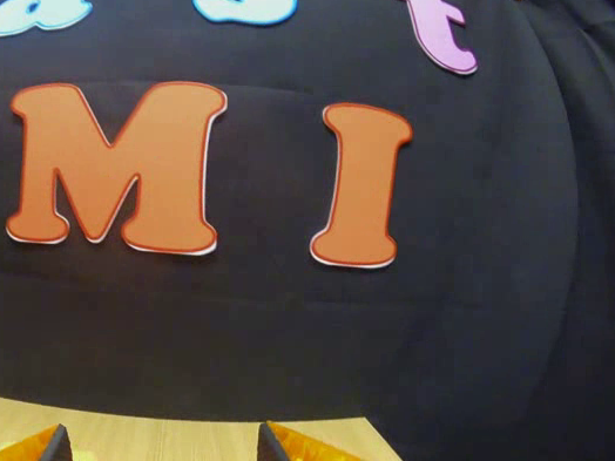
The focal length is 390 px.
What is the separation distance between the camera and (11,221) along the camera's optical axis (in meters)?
0.459

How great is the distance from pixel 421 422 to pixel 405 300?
344mm

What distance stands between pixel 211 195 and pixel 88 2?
45.7 cm

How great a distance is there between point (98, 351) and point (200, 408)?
0.224 m

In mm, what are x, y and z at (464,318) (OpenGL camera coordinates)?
(327, -174, -687)

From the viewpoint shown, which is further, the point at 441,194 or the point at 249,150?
the point at 441,194

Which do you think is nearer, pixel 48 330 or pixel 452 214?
pixel 48 330

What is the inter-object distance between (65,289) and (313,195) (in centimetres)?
43.1

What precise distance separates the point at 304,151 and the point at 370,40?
282mm

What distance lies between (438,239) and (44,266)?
0.671m

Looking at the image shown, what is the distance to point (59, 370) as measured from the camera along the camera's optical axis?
510mm

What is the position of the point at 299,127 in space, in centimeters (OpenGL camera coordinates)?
(-0.2, 17.7, -56.3)

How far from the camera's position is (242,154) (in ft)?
1.788

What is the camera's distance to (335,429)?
2.091 ft

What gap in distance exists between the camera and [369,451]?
0.570 metres

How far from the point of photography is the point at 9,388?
1.591 ft

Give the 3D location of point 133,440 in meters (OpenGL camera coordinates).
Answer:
(-0.259, -0.398, -0.484)

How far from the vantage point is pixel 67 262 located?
0.496 metres

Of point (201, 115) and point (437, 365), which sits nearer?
point (201, 115)

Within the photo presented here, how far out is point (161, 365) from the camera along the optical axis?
0.558 meters

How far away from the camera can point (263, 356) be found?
23.65 inches
